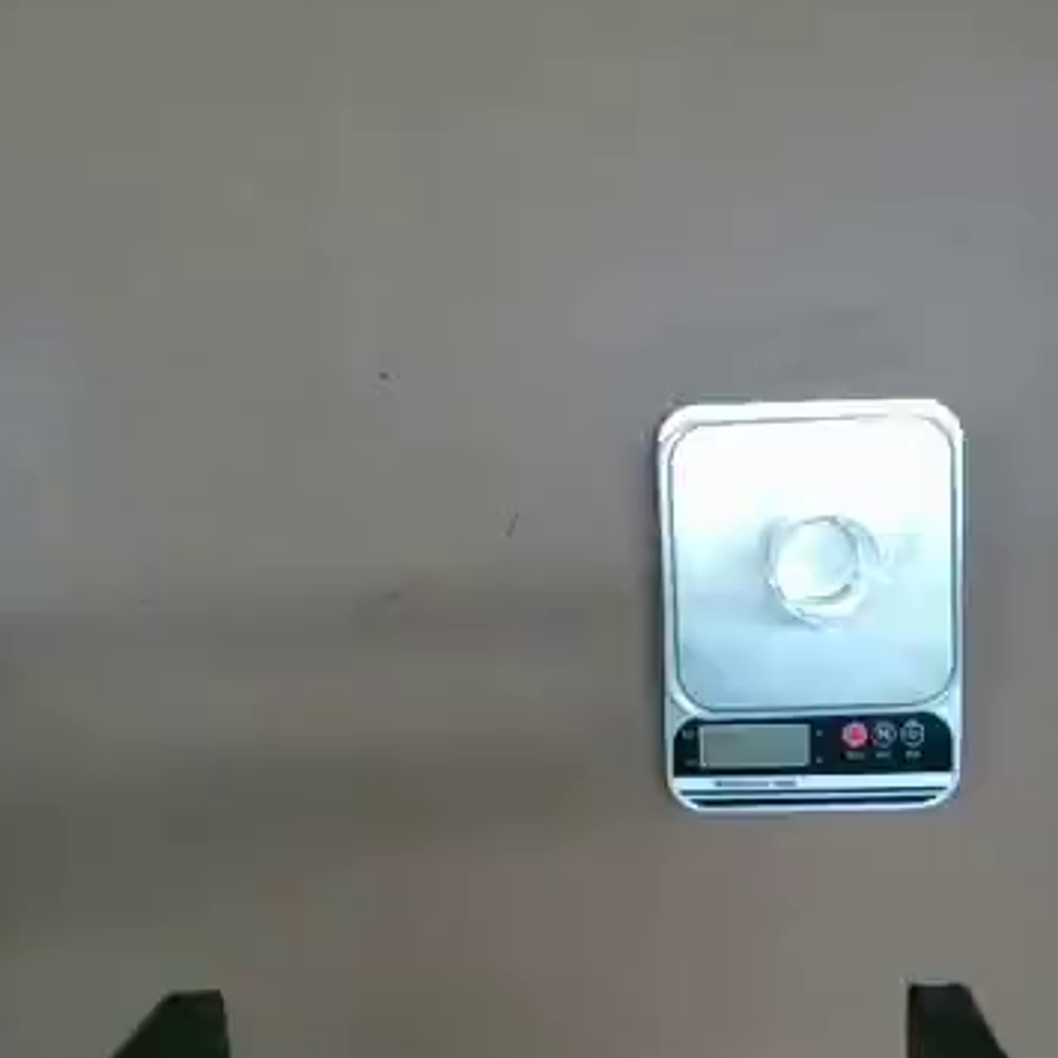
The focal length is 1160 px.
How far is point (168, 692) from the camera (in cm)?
60.1
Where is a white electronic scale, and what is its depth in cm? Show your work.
Location: (764, 663)
Edge pixels: (810, 404), (817, 807)
Apparent size = √((817 − 810)² + (807 − 404)²) = 403 px
Real size ≈ 20.0 cm
Depth = focal length × real size / apparent size = 1160 × 20.0 / 403 = 57.6 cm
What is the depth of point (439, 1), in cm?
55.9
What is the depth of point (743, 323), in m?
0.571
